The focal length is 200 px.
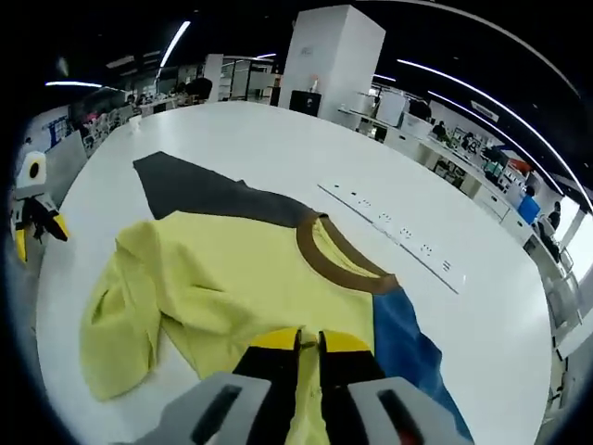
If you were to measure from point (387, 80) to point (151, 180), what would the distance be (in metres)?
6.559

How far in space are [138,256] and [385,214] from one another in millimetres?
335

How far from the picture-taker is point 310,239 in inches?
8.78

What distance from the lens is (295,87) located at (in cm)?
227.1

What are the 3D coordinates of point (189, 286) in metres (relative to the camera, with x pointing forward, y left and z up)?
(0.123, 0.086, -0.036)

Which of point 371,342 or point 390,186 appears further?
point 390,186

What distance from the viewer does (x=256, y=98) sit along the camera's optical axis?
4672mm

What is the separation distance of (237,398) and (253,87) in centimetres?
645.6

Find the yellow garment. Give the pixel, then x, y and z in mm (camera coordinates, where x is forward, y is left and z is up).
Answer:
[232,286], at (160, 66, -43)

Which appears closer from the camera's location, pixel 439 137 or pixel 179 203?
pixel 179 203

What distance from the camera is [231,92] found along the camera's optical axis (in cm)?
429.9

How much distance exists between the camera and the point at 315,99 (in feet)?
6.774

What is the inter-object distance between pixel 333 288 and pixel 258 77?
6.394 m

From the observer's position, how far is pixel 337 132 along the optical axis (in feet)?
2.449

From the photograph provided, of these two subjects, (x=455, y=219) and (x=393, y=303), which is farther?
(x=455, y=219)

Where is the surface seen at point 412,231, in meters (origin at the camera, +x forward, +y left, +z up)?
(0.293, -0.177, 0.011)

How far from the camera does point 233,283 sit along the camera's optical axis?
0.163 m

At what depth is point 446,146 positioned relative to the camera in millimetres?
3365
